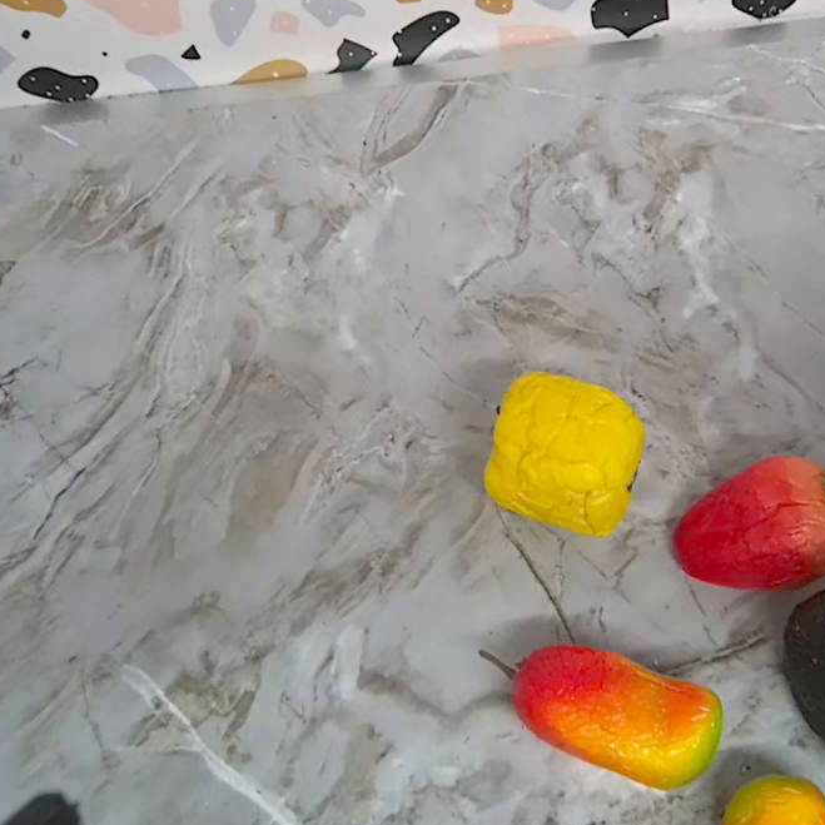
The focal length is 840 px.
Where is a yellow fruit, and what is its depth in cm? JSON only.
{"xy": [565, 465], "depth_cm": 35.7}
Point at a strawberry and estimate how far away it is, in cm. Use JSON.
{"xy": [774, 527], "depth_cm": 35.9}
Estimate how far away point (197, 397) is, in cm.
44.0
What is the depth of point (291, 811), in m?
0.341
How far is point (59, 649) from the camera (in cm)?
37.5
